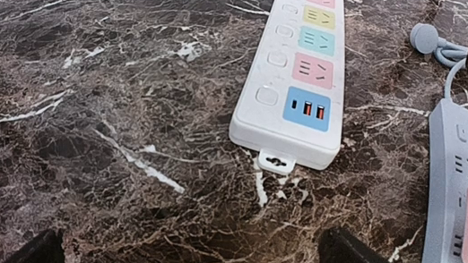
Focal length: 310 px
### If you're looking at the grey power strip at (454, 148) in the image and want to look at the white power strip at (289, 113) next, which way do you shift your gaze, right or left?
left

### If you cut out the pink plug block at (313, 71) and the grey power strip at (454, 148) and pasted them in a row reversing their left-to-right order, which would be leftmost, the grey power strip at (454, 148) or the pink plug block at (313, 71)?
the grey power strip

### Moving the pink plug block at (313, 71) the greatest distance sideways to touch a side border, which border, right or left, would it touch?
left

